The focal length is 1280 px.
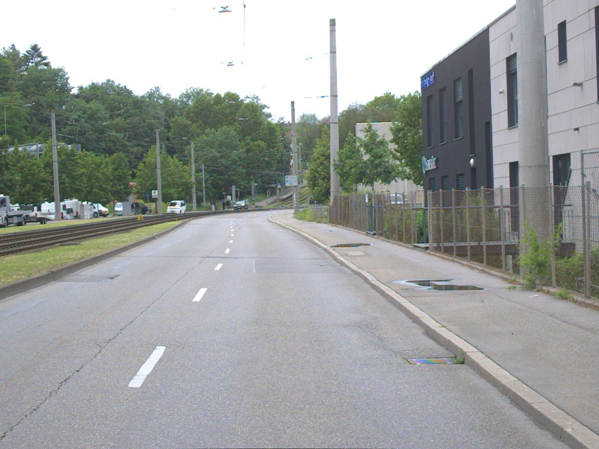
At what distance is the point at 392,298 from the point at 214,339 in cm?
669

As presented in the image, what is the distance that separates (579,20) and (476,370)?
23357 millimetres

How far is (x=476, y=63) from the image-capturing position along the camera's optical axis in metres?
50.2

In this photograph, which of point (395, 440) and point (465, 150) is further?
point (465, 150)

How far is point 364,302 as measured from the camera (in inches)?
777

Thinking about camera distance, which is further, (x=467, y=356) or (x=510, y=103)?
(x=510, y=103)

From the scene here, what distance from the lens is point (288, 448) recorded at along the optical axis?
8072 millimetres

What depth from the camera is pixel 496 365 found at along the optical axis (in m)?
11.9

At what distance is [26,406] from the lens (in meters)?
9.66

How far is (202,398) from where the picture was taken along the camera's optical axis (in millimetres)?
10046

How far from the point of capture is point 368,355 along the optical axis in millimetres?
13196

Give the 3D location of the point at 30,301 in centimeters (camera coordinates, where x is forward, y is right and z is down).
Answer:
(1936, -408, 116)

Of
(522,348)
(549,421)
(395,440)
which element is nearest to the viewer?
(395,440)

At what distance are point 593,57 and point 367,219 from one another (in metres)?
24.2

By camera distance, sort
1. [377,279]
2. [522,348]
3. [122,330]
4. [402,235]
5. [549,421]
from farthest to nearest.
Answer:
[402,235] > [377,279] > [122,330] > [522,348] > [549,421]

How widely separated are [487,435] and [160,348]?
5.64 meters

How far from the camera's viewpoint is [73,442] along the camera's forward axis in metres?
8.15

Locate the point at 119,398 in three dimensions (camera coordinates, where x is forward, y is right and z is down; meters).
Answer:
(10.01, -1.40, 1.35)

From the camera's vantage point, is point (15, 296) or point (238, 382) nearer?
point (238, 382)

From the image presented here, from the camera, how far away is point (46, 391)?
10.4m

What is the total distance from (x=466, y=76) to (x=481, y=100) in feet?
11.7

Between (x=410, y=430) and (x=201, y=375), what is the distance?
10.2 ft

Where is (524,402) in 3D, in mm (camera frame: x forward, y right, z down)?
(10030, 1751, 1379)
